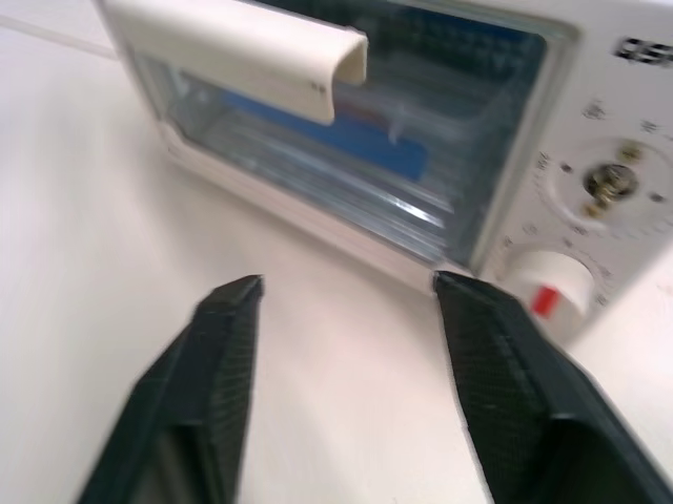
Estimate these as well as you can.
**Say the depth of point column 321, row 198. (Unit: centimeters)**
26.5 centimeters.

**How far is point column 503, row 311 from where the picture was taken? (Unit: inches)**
2.9 inches.

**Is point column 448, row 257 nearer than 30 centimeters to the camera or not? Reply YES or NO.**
YES.

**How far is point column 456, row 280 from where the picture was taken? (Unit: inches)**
3.6 inches.

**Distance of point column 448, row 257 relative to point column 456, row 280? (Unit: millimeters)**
144 millimeters.

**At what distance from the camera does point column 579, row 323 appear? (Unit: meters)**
0.179 meters.

